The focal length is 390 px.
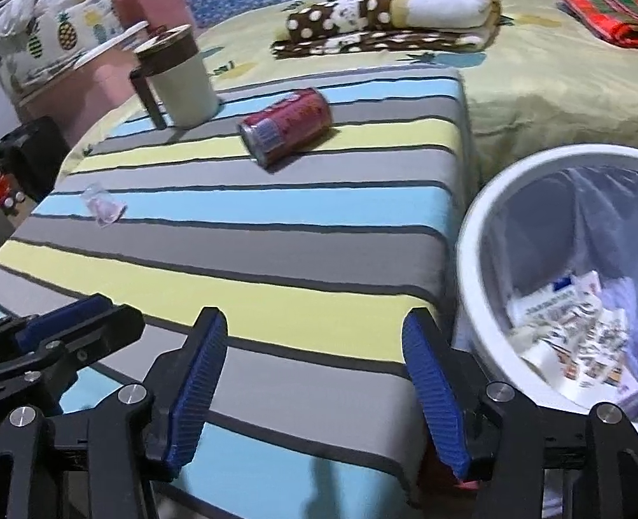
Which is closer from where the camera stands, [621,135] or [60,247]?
[60,247]

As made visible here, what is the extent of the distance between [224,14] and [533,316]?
1654 mm

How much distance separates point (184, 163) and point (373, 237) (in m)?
0.270

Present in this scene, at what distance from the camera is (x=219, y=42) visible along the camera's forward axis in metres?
1.161

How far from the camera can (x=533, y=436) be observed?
0.215 ft

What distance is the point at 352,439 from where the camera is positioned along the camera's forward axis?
0.179 m

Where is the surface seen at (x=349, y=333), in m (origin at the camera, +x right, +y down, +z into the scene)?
(0.017, 0.042, 0.222)

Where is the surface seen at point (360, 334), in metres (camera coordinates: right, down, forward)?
(0.023, 0.042, 0.220)

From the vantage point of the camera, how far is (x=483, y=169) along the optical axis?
566mm

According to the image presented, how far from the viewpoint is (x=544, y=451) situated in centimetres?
6.7

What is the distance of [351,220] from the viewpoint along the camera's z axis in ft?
0.942

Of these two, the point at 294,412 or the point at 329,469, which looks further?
the point at 294,412

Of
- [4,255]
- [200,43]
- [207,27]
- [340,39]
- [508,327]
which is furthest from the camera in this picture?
[207,27]

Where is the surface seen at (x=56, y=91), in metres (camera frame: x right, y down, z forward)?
(-0.902, -0.554, 1.035)

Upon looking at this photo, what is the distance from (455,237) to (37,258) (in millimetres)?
454

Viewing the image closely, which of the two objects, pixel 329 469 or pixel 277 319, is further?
pixel 277 319

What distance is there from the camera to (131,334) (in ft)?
0.534

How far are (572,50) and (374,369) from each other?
0.696 metres

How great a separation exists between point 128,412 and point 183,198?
0.332 metres

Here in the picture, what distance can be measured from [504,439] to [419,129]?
0.324 metres

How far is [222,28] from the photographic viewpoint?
1288mm

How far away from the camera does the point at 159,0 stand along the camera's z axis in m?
1.366

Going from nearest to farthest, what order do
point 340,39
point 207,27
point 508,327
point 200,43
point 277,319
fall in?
point 277,319 → point 508,327 → point 340,39 → point 200,43 → point 207,27
